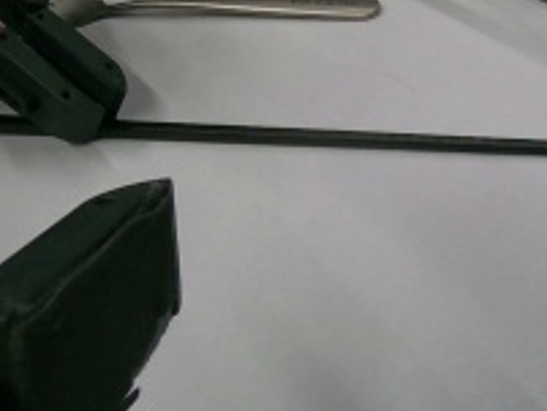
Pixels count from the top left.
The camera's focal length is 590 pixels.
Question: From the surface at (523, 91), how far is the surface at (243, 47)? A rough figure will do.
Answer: 12 cm

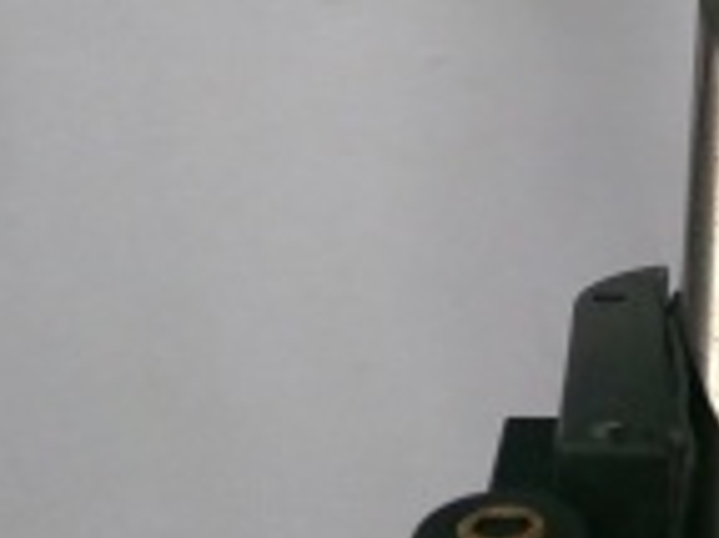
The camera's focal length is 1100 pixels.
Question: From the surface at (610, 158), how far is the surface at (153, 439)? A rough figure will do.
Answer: 8 cm

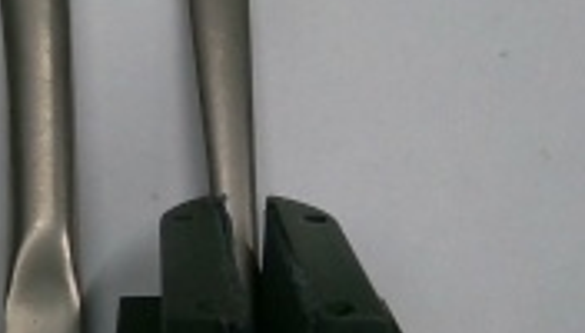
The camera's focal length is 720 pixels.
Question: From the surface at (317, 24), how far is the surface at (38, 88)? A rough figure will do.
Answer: 5 cm

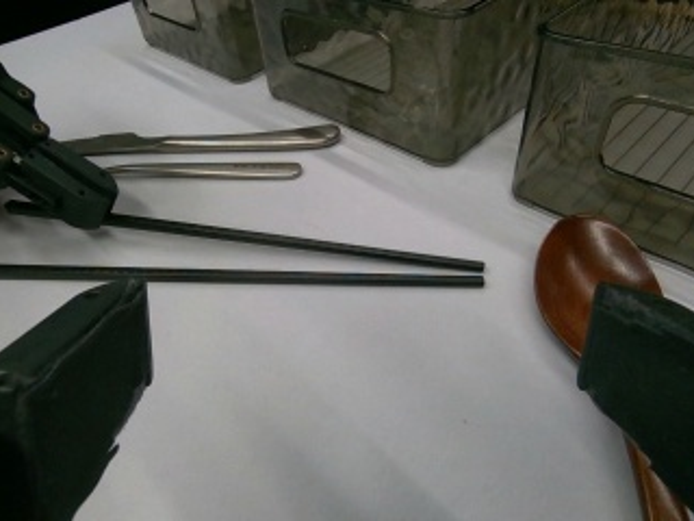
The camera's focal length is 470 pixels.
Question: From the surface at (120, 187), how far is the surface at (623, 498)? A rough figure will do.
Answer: 27 cm

